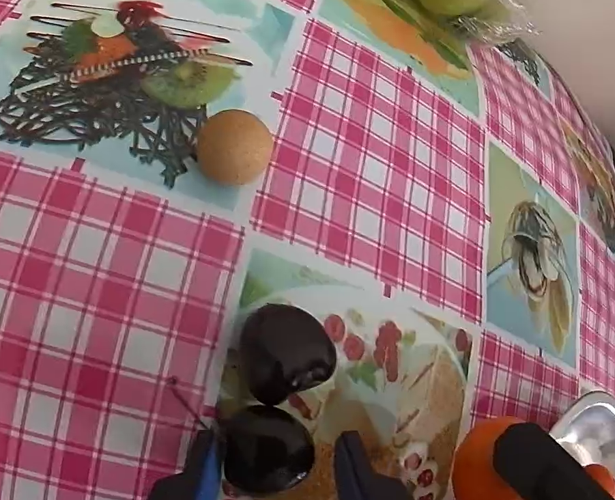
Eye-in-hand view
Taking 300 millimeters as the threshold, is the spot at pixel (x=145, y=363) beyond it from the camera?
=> no
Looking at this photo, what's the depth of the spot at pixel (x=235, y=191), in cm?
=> 14.6 centimeters
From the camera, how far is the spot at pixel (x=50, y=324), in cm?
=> 10.5 centimeters
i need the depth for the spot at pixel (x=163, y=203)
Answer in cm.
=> 13.2 centimeters
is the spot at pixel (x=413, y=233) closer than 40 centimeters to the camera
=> yes
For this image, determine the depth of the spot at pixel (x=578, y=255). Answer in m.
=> 0.276 meters
